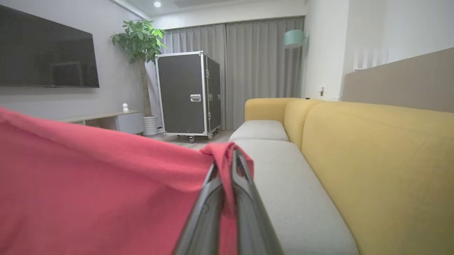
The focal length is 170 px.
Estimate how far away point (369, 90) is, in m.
1.03
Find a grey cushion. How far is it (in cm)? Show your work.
Location: (265, 131)
Endpoints: (236, 130), (284, 130)
Apparent span = 284 − 236 = 48 px
Actual span ≈ 51.8 cm
Distance = focal length × actual span ÷ apparent span = 170 × 51.8 ÷ 48 = 183.5 cm
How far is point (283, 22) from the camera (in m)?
3.03
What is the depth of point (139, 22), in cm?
273.8
